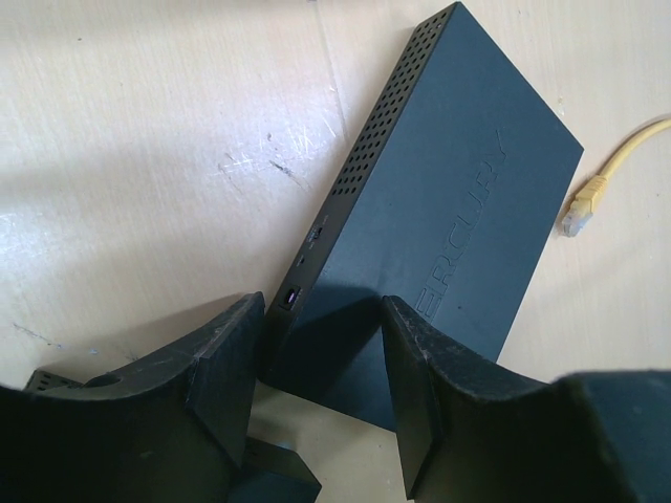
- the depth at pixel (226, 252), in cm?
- 14.6 centimetres
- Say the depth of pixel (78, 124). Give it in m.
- 0.122 metres
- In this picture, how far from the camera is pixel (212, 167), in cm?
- 14.1 centimetres
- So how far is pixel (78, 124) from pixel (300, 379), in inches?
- 4.2 inches
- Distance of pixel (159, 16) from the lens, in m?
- 0.129 metres
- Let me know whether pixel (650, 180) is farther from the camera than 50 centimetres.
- No
